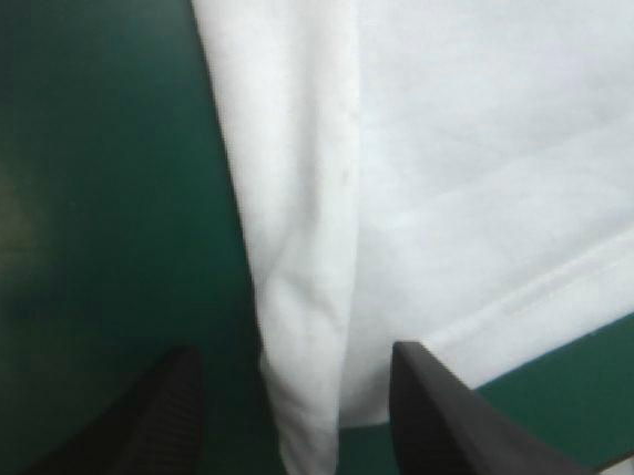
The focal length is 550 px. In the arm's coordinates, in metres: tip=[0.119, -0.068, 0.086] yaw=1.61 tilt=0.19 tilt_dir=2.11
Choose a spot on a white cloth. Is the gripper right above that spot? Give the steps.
White cloth: pixel (441, 159)
Where the gripper would land: (299, 382)
Offset right in the image ≈ 0.036 m
Offset up in the image ≈ 0.046 m
Image right, in the arm's axes = (cos(yaw), sin(yaw)) = (cos(1.61), sin(1.61)) = (-0.039, 0.999)
Image up, in the arm's axes = (-sin(yaw), cos(yaw)) = (-0.999, -0.039)
Move = offset right · image right + offset up · image up = 0.036 · (-0.039, 0.999) + 0.046 · (-0.999, -0.039) = (-0.047, 0.034) m
Goal = tip + move = (0.119, -0.068) + (-0.047, 0.034) = (0.072, -0.034) m
Distance to move = √((-0.047)² + 0.034²) = 0.058 m
Lined up (within 0.02 m)? 0.058 ≥ 0.02, so no
